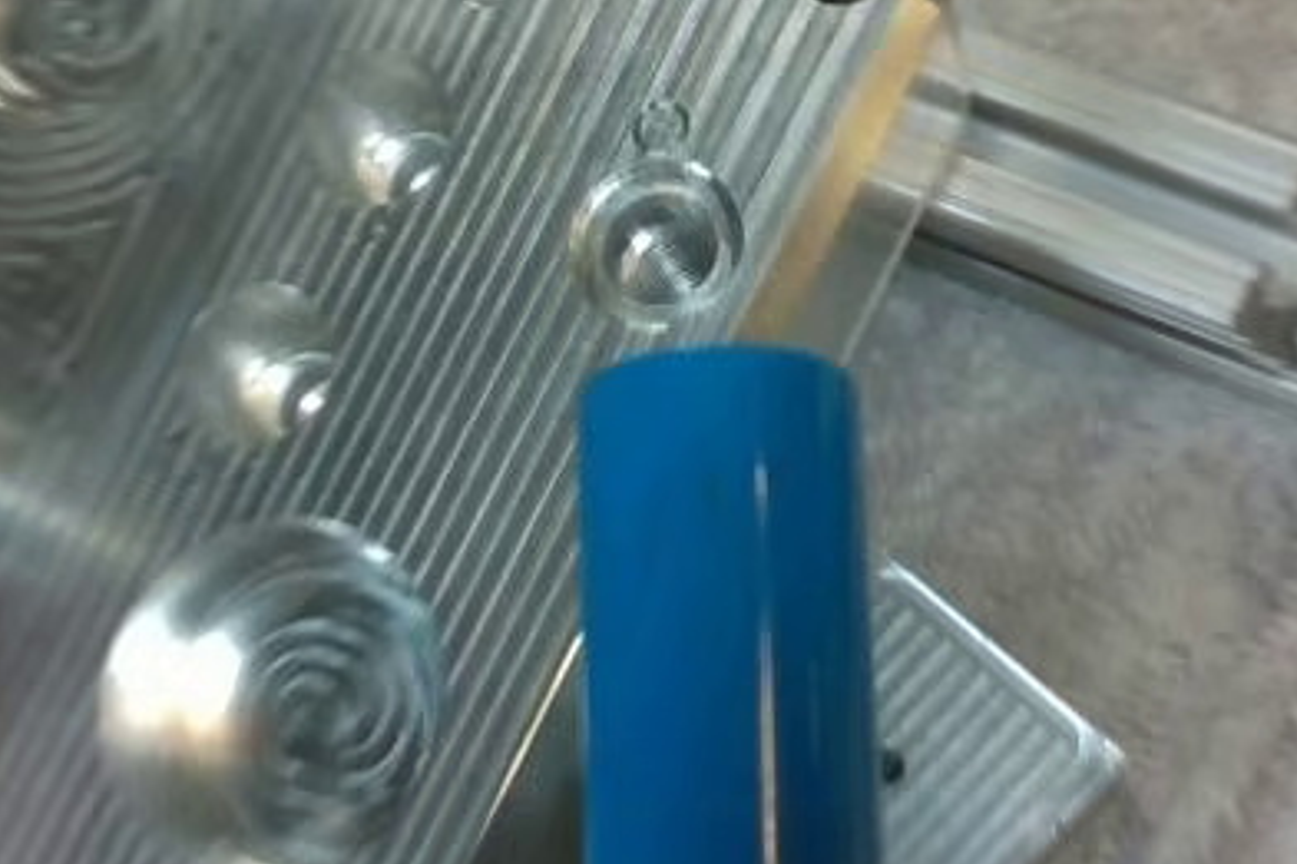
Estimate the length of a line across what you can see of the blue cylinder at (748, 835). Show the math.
Actual span ≈ 1.4 cm
Edge pixels: (583, 845), (877, 829)
Span in pixels = √((877 - 583)² + (845 - 829)²) = 294 px
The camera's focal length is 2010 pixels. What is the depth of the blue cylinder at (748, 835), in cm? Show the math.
Distance = focal length · actual span / span in pixels = 2010 · 1.4 / 294 = 9.6 cm
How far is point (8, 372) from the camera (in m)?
0.24
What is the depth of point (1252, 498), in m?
0.26
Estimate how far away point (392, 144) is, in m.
0.23
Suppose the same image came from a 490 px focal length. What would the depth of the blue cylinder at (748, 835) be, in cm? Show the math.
Distance = focal length · actual span / span in pixels = 490 · 1.4 / 294 = 2.3 cm
